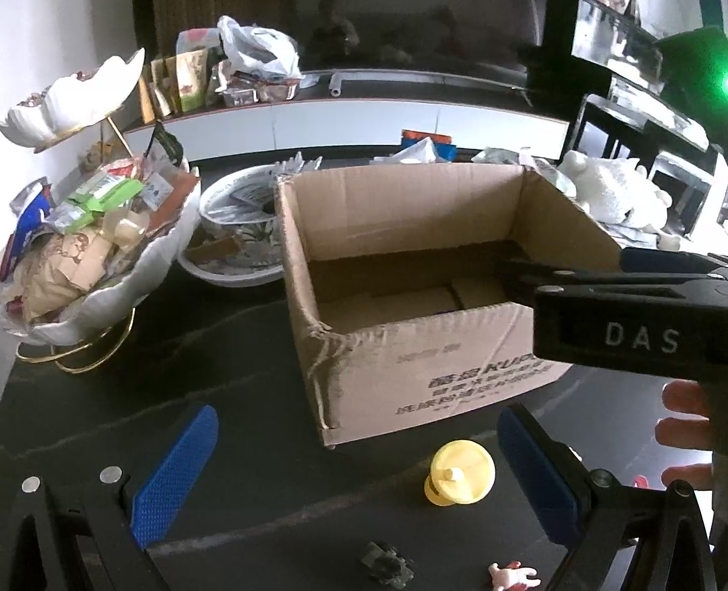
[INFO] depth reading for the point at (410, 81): 1358 millimetres
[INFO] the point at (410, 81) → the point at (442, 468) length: 1641 millimetres
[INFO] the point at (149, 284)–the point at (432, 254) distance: 270 millimetres
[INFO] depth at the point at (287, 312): 338 millimetres
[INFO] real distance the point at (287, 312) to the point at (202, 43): 1491 millimetres
